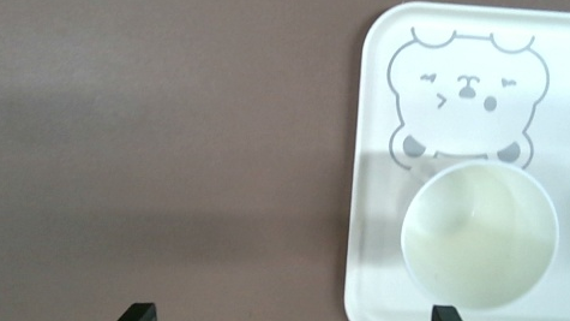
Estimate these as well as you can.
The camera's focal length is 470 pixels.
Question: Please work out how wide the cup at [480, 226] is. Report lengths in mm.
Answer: 94

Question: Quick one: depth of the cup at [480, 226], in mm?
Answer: 306

